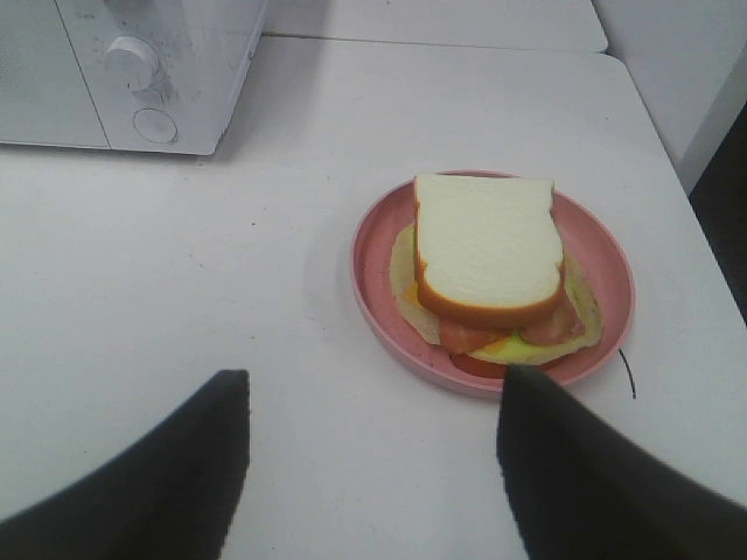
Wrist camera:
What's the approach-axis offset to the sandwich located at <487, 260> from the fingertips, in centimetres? 26.9
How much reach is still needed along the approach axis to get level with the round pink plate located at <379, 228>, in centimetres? 33.3
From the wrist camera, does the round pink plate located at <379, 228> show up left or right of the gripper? right
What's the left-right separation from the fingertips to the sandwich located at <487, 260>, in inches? right by 3.3
